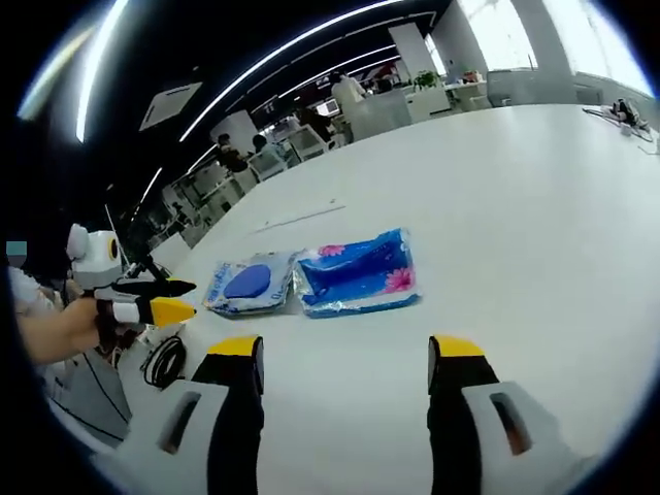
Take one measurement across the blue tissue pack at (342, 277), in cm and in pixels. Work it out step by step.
Actual size ≈ 13.5 cm
Opposite edges: (294, 287), (413, 265)
Apparent size = √((413 - 294)² + (287 - 265)²) = 121 px
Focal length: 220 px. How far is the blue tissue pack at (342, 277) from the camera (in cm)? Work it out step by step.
Depth = focal length × actual size / apparent size = 220 × 13.5 / 121 = 24.5 cm
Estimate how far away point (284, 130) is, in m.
3.249
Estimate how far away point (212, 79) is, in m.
2.496
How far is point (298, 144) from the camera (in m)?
2.716
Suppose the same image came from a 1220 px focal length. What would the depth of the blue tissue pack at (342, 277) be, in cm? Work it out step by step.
Depth = focal length × actual size / apparent size = 1220 × 13.5 / 121 = 136.1 cm
